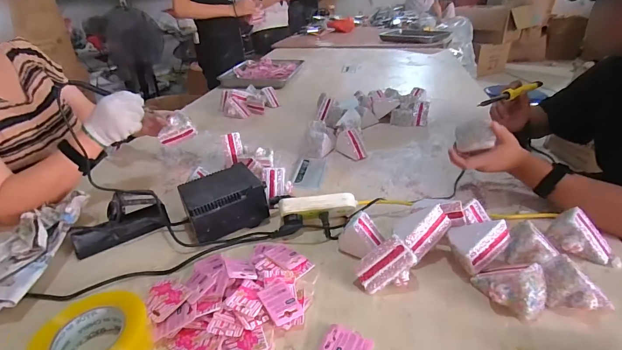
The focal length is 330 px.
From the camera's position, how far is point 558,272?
0.47 metres

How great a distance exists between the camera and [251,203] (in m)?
0.64

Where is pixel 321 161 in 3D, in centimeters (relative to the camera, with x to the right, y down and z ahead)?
(2.8, -3.6, 91.3)

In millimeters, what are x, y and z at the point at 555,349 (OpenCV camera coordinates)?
(306, 219, 418)

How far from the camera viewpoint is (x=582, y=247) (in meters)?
0.55

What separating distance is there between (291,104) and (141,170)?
26.93 inches

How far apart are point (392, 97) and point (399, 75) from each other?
774mm

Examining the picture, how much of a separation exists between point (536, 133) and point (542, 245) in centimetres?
72.6

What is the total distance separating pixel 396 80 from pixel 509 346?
1.64m

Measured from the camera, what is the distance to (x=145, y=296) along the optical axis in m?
0.52

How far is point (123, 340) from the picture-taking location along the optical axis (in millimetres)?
424

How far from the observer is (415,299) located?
1.646 feet

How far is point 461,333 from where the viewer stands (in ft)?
1.49

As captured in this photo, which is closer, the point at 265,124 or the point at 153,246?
the point at 153,246

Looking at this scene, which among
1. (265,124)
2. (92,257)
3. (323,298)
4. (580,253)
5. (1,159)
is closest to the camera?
(323,298)

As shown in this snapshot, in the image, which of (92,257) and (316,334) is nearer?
(316,334)

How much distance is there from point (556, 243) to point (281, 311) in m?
0.48

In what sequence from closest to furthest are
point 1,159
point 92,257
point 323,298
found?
point 323,298 → point 92,257 → point 1,159

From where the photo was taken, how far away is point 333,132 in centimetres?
109.4

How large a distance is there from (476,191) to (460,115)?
1.770 ft

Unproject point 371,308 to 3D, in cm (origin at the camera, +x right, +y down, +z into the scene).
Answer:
(8.8, 19.5, 48.8)

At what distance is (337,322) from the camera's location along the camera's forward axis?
1.544 ft

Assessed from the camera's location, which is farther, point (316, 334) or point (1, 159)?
point (1, 159)
